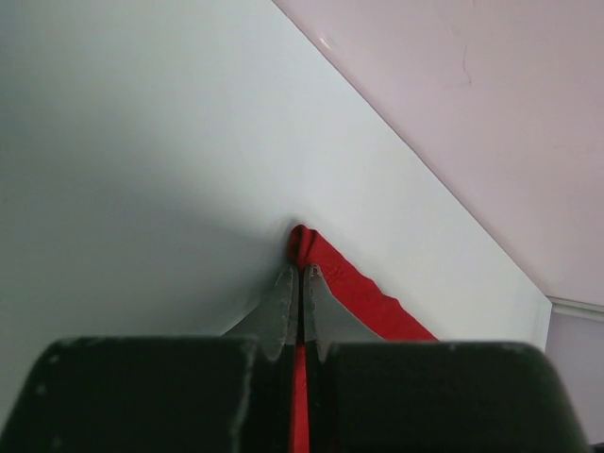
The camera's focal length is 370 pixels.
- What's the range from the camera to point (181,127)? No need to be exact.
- Roughly 11 cm from the viewpoint.
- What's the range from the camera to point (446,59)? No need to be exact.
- Roughly 14 cm from the viewpoint.
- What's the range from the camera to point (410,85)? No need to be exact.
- Roughly 17 cm from the viewpoint.
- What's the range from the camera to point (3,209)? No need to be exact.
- Roughly 8 cm from the viewpoint.
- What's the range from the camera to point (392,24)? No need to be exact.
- Roughly 13 cm from the viewpoint.
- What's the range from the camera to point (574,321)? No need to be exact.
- Roughly 74 cm from the viewpoint.
